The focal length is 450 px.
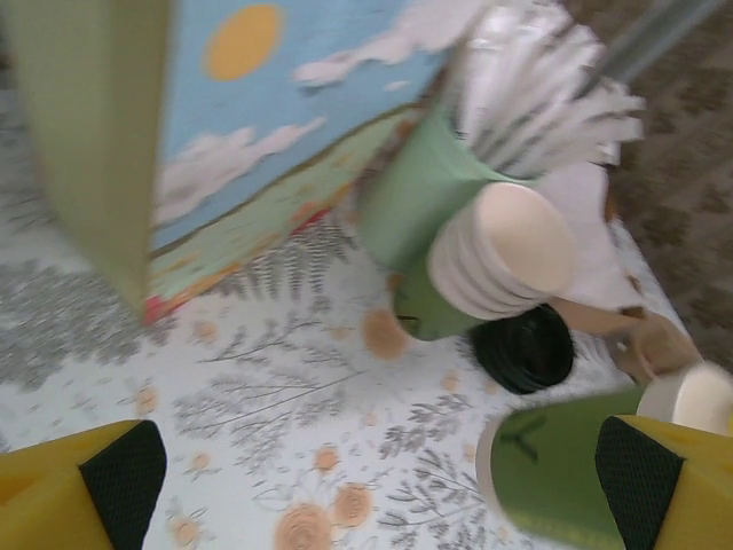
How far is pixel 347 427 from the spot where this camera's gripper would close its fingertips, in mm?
276

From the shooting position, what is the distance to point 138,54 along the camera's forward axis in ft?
0.448

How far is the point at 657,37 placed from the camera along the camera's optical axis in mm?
650

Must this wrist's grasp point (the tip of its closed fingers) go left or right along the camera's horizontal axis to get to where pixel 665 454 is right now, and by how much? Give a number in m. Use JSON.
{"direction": "right", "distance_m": 0.047}

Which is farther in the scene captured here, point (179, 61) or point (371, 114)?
point (371, 114)

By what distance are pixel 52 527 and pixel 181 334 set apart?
0.282m

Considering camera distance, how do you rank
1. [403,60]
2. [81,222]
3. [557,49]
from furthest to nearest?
[557,49], [81,222], [403,60]

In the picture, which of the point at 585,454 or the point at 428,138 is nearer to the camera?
the point at 585,454

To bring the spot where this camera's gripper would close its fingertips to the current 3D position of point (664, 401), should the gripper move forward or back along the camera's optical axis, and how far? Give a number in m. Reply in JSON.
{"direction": "forward", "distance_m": 0.074}

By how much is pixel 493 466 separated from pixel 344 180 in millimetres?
240

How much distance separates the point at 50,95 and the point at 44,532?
0.209 meters

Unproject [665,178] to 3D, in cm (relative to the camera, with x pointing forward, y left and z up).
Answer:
(68.5, -45.9, 15.1)

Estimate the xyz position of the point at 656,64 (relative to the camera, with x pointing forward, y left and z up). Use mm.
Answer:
(672, -436, 321)

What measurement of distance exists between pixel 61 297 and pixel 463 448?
33.8cm

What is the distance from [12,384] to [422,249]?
31.4 cm

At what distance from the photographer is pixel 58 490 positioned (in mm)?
66

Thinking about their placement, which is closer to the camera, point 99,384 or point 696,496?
point 696,496

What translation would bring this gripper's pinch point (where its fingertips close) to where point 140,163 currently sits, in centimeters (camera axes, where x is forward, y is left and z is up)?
(8.3, 9.3, 7.9)

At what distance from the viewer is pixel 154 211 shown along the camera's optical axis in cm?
19.2

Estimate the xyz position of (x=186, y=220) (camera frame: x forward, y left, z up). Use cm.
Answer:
(21.9, 9.1, 2.7)

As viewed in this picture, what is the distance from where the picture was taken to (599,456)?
0.308ft

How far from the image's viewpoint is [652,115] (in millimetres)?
687

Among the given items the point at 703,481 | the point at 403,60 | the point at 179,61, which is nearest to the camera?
the point at 703,481

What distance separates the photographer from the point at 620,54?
68.4cm

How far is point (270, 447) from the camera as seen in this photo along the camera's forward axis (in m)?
0.324

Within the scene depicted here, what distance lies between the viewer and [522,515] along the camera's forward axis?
0.698 feet

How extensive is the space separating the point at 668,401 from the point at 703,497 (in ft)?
0.394
